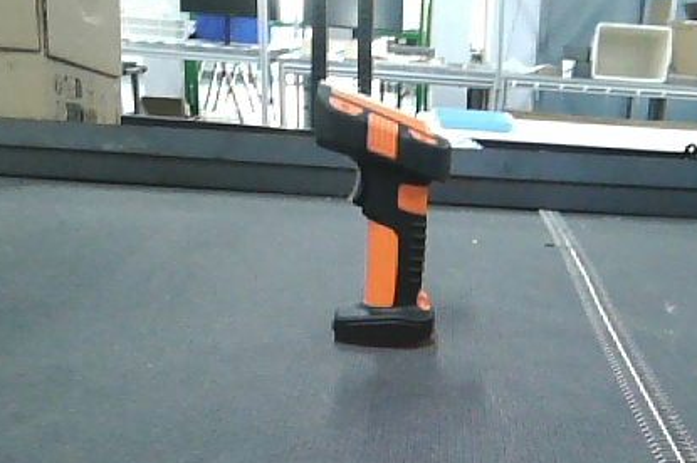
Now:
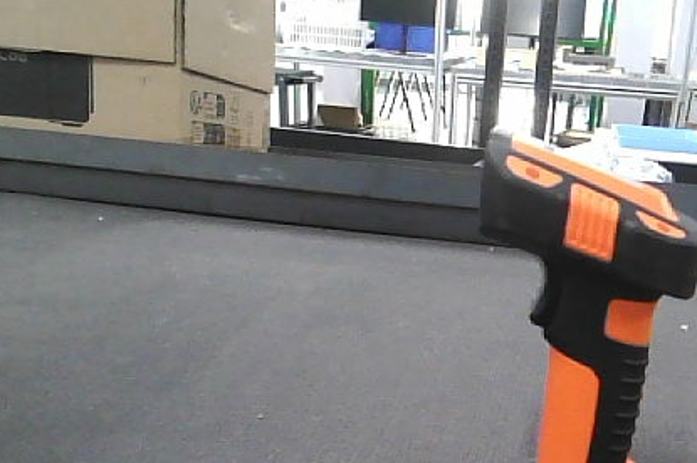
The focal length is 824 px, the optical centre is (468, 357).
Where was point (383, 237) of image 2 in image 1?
[237, 193]
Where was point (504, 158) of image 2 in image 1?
[327, 98]
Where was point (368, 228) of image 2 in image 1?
[223, 187]
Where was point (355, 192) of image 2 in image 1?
[209, 156]
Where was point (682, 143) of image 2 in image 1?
[494, 123]
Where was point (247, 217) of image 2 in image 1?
[114, 181]
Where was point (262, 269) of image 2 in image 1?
[139, 216]
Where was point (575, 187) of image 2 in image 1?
[371, 115]
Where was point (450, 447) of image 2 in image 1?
[308, 307]
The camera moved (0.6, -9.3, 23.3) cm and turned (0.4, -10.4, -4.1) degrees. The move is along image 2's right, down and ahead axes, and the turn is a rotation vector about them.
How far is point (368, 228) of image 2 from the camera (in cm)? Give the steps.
Match in image 1: (223, 187)
Lens distortion: small
With the camera's turn undone = (223, 187) rotated by (-0.4, 10.4, 4.1) degrees = (391, 188)
Disparity in y = 188 - 228 = -40 px
Pixels from centre = 188 - 357 = -169 px
Depth = (focal length * move down - pixels from centre * move ahead) / disparity = (824 * (-9.3) - (-169) * 23.3) / (-40) = (-7663.2 - (-3937.7)) / (-40) = -3725.5 / (-40) = 93.1 cm
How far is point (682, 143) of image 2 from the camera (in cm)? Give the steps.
Match in image 1: (494, 123)
Lens distortion: small
With the camera's turn undone = (494, 123) rotated by (-0.4, 10.4, 4.1) degrees = (663, 132)
Disparity in x = 663 - 682 = -19 px
Pixels from centre = 663 - 468 = 195 px
Depth = (focal length * move right - pixels from centre * move ahead) / disparity = (824 * 0.6 - 195 * 23.3) / (-19) = (494.4 - 4543.5) / (-19) = -4049.1 / (-19) = 213.1 cm
